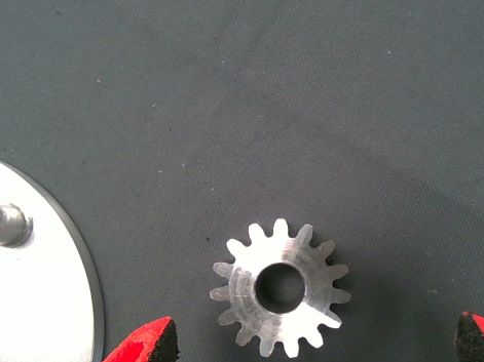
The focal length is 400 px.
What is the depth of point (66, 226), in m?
0.140
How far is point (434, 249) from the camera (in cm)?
14.2
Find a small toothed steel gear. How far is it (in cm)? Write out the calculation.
Position in the image: (273, 327)
Edges: (278, 341), (282, 219)
Span in pixels = √((282 − 278)² + (341 − 219)²) = 122 px
Physical span ≈ 3.7 cm
Depth = focal length × physical span ÷ span in pixels = 400 × 3.7 ÷ 122 = 12.1 cm
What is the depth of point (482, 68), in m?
0.143
